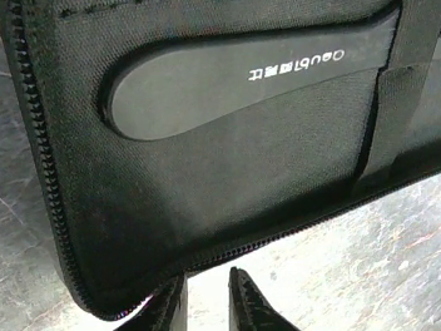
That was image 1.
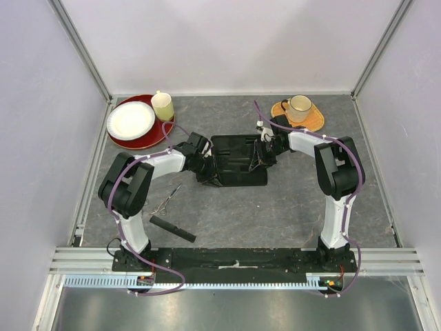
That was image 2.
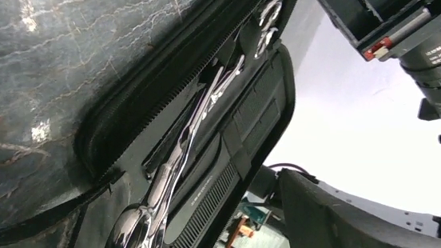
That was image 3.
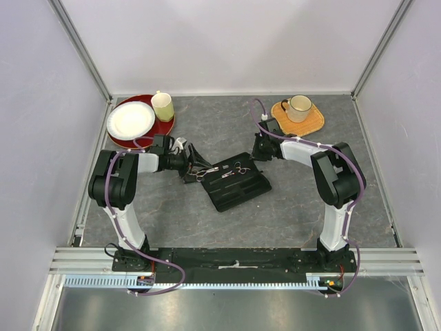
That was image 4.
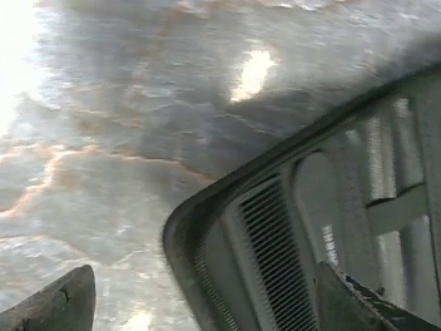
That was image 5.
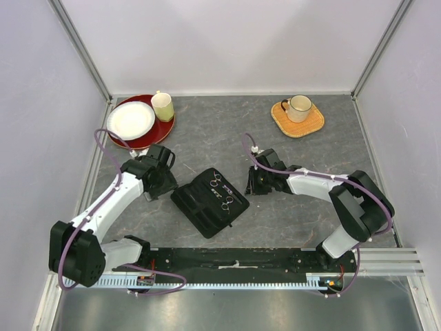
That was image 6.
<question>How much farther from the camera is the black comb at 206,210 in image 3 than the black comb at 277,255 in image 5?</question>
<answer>4.1 cm</answer>
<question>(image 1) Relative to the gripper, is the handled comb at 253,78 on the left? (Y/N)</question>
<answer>N</answer>
